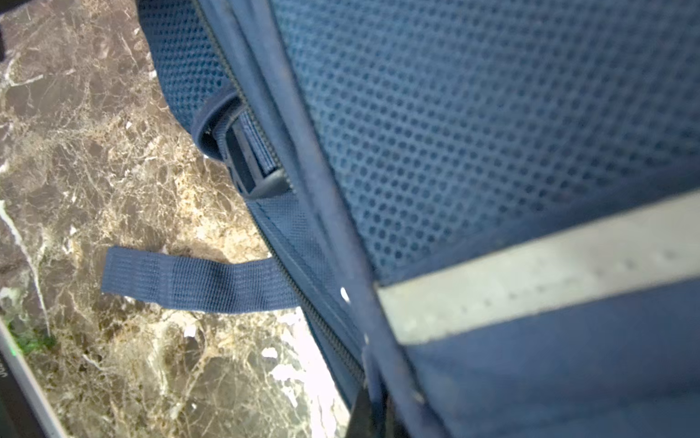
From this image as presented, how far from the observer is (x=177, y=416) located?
0.550 ft

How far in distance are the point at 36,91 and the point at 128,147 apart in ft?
0.42

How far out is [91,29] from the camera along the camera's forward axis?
0.26 meters

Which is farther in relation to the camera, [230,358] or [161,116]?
[161,116]

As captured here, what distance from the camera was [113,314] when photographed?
0.644 ft

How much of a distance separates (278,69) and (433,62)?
3.2cm

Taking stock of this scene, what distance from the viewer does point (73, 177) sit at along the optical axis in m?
0.23

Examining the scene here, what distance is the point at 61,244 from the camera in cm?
22.5

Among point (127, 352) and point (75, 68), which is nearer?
point (127, 352)

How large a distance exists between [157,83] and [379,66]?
214 millimetres

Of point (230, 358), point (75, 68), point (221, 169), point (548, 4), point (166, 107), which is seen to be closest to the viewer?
point (548, 4)

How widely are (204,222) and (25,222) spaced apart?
16.4cm

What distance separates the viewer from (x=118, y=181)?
0.703 ft

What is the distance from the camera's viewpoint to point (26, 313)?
226 mm

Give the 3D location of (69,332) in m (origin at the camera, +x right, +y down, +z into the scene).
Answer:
(-0.172, 0.066, 0.208)

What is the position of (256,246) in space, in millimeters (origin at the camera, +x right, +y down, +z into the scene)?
(-47, 13, 165)

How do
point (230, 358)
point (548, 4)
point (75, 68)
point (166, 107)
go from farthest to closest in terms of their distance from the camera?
point (75, 68) > point (166, 107) > point (230, 358) > point (548, 4)

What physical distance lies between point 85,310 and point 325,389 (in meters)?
0.17

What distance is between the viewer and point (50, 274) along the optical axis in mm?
224

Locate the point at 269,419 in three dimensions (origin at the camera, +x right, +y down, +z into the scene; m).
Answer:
(-0.036, 0.087, 0.148)

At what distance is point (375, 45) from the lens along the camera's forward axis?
0.06 meters

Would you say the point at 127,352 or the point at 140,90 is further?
the point at 140,90

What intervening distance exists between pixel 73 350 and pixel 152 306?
0.07 metres
